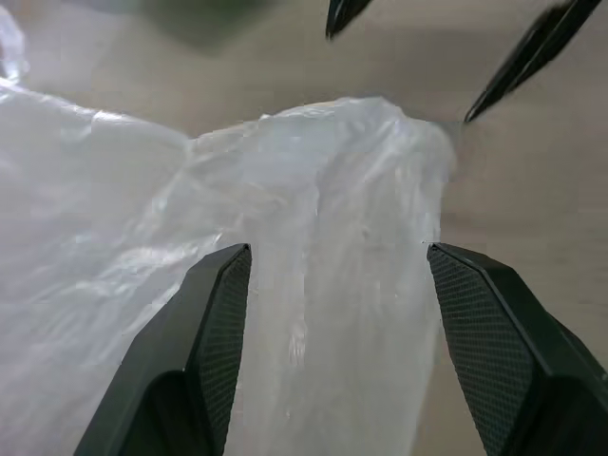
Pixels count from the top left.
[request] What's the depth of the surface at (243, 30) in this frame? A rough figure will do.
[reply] 277 mm
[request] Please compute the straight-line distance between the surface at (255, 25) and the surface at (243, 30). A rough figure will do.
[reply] 10 mm
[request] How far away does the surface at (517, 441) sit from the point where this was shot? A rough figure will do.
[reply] 63 mm
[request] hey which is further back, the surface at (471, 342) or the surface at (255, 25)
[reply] the surface at (255, 25)
